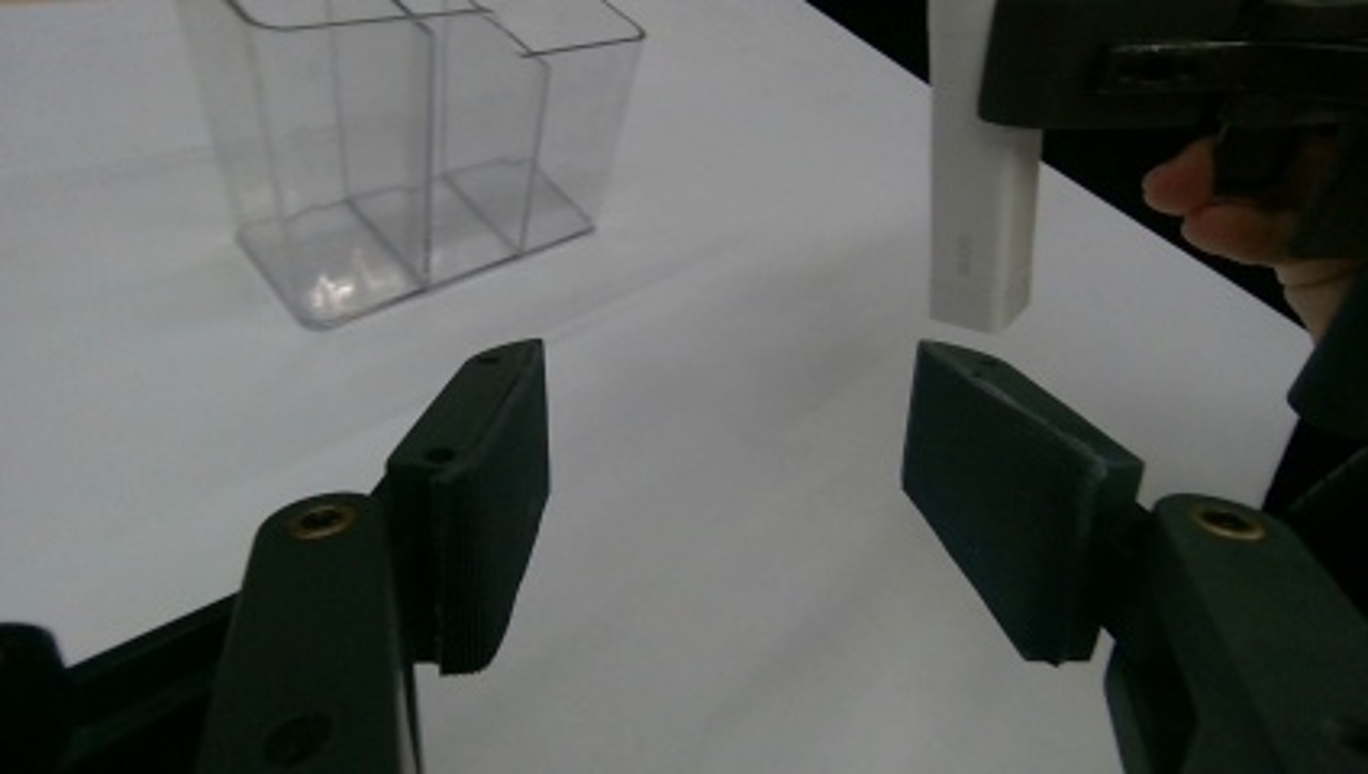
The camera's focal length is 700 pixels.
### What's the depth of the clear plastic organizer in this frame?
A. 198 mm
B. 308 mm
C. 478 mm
A. 198 mm

